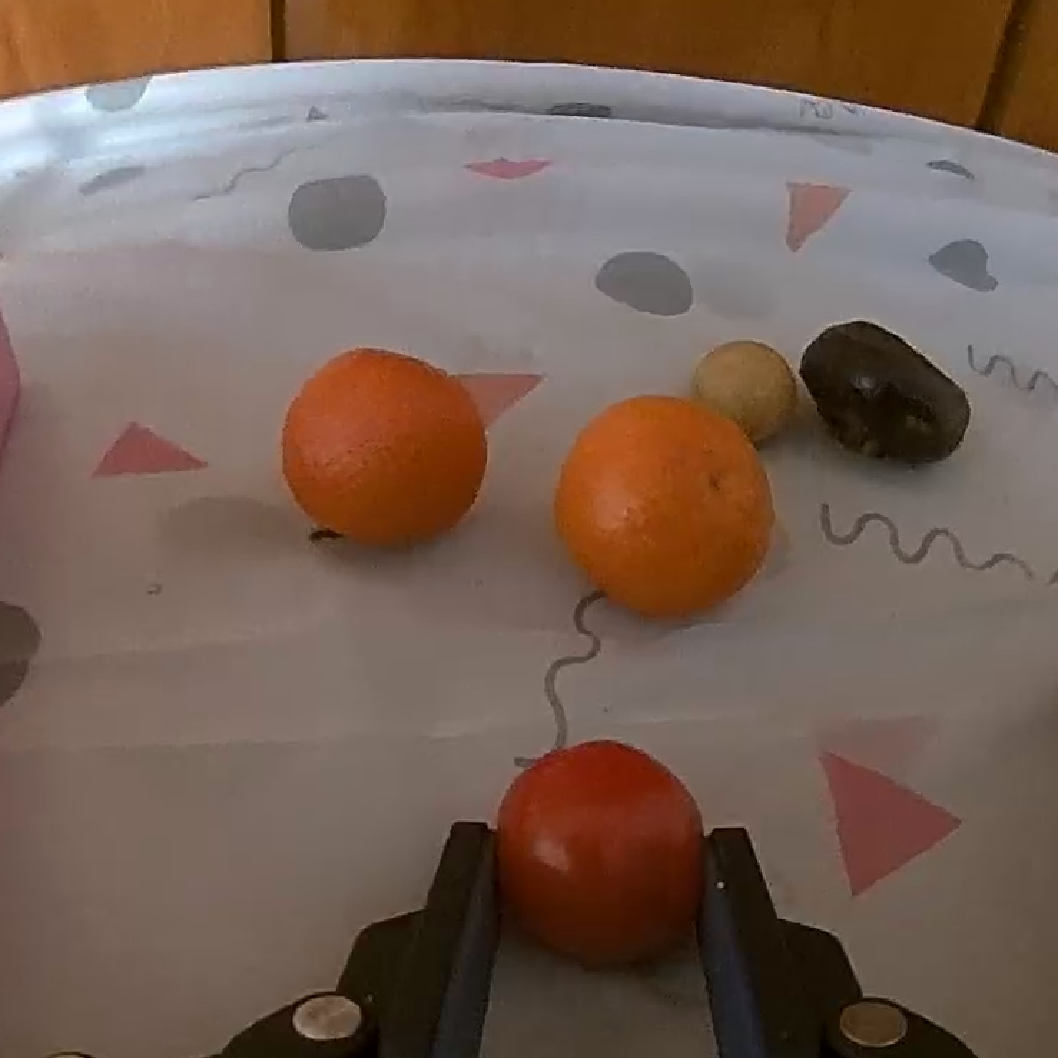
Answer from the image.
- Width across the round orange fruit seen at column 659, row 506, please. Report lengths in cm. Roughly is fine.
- Maybe 4 cm.
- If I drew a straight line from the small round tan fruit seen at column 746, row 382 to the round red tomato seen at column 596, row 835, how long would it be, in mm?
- Just about 129 mm.
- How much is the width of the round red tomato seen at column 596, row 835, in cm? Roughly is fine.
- It's about 3 cm across.
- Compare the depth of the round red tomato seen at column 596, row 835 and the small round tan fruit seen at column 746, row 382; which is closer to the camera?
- The round red tomato is nearer.
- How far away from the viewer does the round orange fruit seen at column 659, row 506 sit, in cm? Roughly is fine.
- Somewhere near 15 cm.
